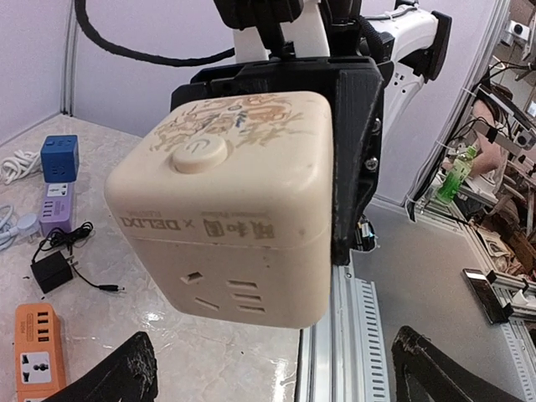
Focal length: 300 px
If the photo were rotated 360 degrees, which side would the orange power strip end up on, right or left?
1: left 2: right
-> 1: left
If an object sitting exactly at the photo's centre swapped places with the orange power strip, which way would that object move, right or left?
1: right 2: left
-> 2: left
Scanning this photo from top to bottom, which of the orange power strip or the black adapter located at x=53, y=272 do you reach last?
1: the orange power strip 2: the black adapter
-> 1: the orange power strip
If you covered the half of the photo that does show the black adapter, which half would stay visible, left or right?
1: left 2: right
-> 2: right
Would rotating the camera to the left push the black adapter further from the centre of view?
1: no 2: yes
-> 1: no
